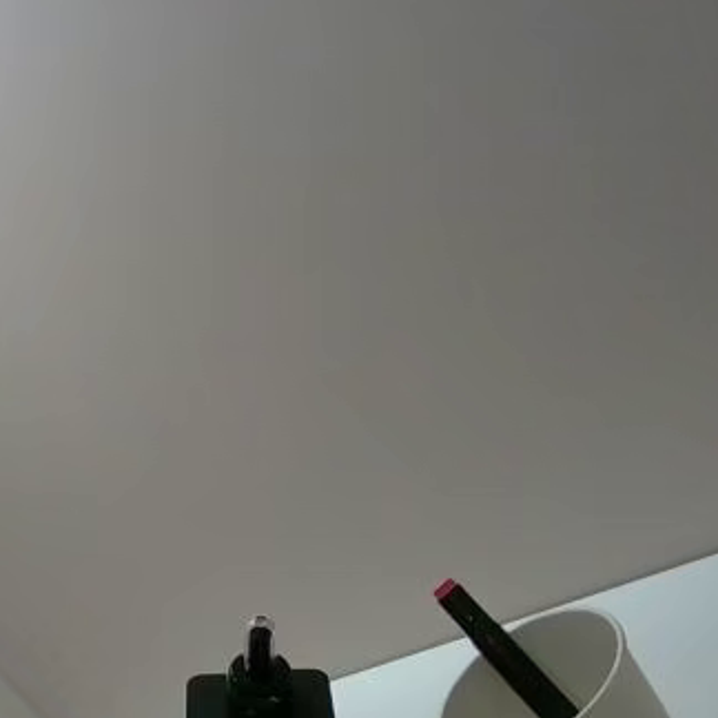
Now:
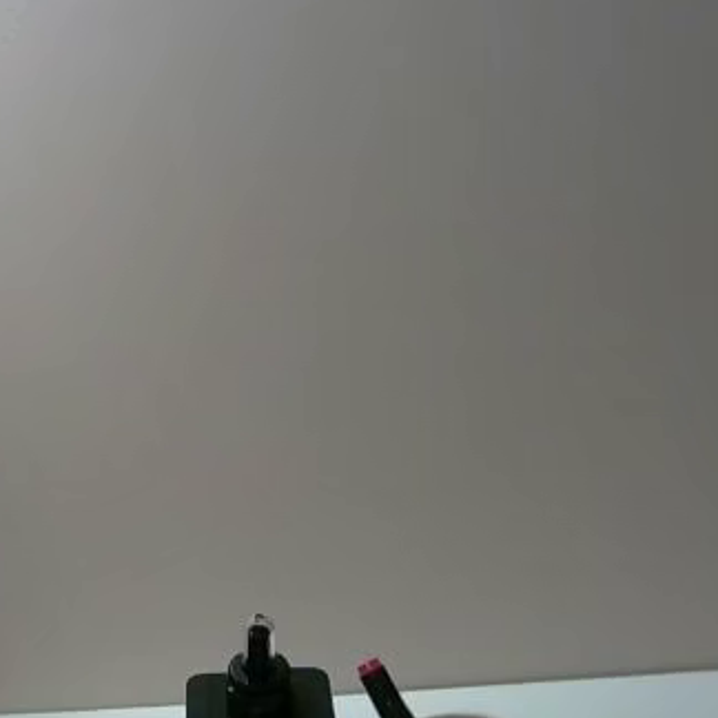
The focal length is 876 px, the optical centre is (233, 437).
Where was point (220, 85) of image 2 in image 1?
[170, 66]
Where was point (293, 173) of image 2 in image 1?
[261, 132]
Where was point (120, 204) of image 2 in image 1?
[106, 212]
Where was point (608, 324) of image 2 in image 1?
[612, 193]
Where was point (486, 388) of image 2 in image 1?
[506, 294]
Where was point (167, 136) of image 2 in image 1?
[132, 131]
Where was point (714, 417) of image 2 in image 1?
out of view
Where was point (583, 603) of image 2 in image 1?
[663, 489]
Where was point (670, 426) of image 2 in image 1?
[704, 281]
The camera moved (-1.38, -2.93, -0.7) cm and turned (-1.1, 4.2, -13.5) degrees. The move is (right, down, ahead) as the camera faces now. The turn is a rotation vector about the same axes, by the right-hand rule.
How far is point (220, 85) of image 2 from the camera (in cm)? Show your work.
Same point in image 1: (170, 66)
Lens distortion: small
Corrected for the turn = (170, 66) rotated by (1.1, -4.2, 13.5) degrees = (197, 32)
Disparity in y = 32 - 85 = -53 px
Pixels from centre = 32 - 437 = -405 px
Depth = (focal length × move down - pixels from centre × move ahead) / disparity = (876 × (-2.93) - (-405) × (-0.7)) / (-53) = (-2566.68 - 283.5) / (-53) = -2850.18 / (-53) = 53.8 cm
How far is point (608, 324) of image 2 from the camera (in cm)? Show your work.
Same point in image 1: (612, 193)
Lens distortion: small
Corrected for the turn = (612, 193) rotated by (1.1, -4.2, 13.5) degrees = (587, 268)
Disparity in y = 268 - 324 = -56 px
Pixels from centre = 268 - 437 = -169 px
Depth = (focal length × move down - pixels from centre × move ahead) / disparity = (876 × (-2.93) - (-169) × (-0.7)) / (-56) = (-2566.68 - 118.3) / (-56) = -2684.98 / (-56) = 47.9 cm
